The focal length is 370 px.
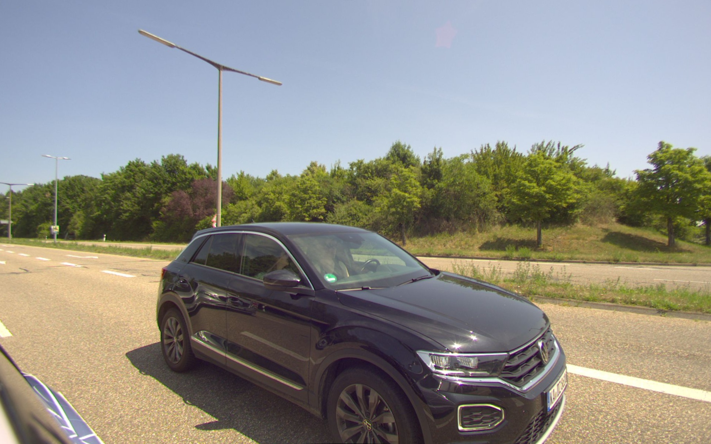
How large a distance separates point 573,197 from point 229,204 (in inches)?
1536

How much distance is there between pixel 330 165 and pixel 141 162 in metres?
39.8

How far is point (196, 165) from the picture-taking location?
50876 mm

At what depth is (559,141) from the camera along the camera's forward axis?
35146 mm

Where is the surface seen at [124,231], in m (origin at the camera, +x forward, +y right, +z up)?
(63.67, -38.90, -1.86)

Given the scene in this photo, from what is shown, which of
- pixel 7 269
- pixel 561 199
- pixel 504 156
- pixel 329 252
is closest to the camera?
pixel 329 252

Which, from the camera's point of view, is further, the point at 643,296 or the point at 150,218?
the point at 150,218

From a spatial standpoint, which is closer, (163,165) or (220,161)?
(220,161)

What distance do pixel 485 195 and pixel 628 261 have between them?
14.1 metres

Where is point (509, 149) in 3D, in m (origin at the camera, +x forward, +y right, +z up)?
(31.71, 13.70, 5.93)

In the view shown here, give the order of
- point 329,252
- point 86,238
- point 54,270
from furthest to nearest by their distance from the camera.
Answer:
point 86,238 → point 54,270 → point 329,252

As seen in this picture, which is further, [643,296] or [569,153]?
[569,153]

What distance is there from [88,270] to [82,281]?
3918mm

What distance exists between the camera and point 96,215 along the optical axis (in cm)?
6514

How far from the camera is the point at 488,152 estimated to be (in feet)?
109

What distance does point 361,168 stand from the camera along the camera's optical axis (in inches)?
1428

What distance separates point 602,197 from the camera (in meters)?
29.7

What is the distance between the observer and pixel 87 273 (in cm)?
1304

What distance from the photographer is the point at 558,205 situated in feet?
76.0

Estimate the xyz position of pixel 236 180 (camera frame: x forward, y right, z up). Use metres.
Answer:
(48.68, -14.97, 5.21)

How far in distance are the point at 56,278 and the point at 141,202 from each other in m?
52.7

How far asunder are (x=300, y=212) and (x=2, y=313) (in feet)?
87.1

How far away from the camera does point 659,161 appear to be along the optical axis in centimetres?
2530
